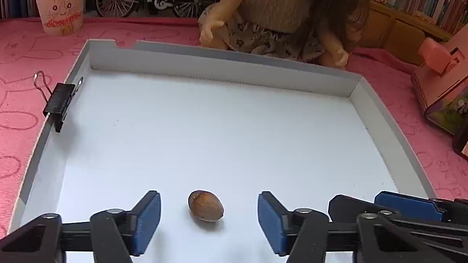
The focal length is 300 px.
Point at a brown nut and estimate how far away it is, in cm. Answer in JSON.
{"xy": [205, 205], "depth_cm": 18.0}
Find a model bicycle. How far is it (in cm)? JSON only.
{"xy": [161, 2], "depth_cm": 38.2}
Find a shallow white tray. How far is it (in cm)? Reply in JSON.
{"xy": [214, 122], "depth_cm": 25.8}
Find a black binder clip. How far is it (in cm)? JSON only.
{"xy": [58, 105], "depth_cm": 19.0}
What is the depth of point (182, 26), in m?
0.384
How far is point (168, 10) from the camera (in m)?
0.387
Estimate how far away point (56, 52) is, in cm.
29.7
